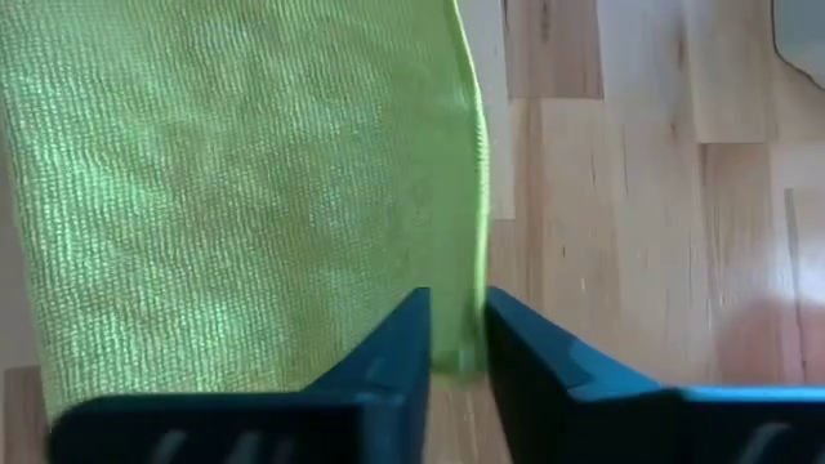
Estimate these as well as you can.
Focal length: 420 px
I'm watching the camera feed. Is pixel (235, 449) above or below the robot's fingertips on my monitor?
Below.
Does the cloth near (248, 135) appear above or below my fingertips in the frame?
Above.
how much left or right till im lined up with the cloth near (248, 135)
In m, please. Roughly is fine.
0.07 m left.
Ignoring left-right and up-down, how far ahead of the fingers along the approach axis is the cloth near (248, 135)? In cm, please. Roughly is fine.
Approximately 6 cm.
